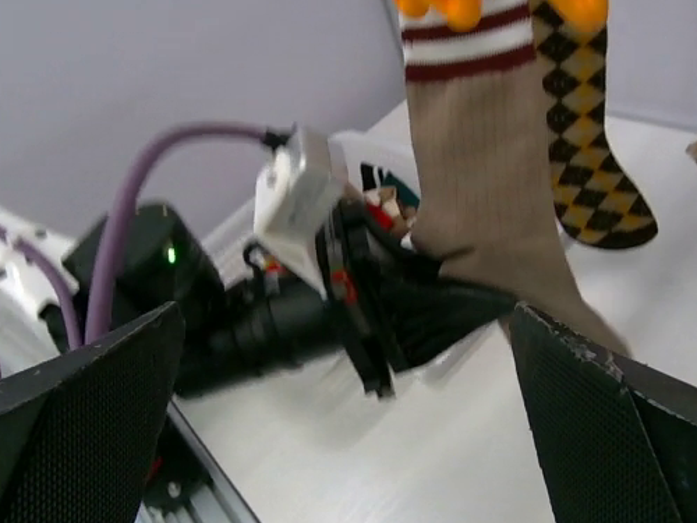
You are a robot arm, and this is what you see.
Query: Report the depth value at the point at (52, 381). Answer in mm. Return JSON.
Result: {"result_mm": 91}
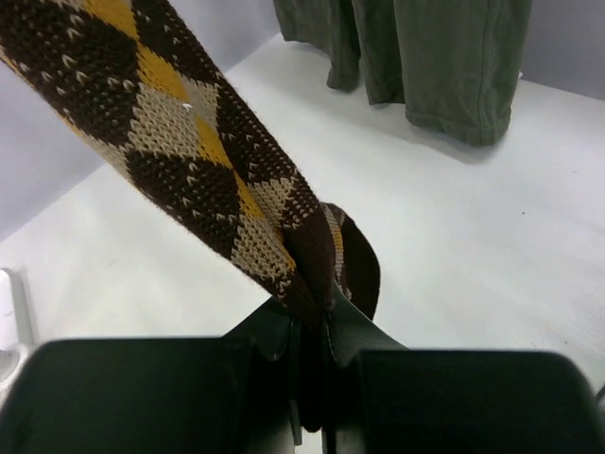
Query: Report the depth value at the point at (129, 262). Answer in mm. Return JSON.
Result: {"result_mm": 477}
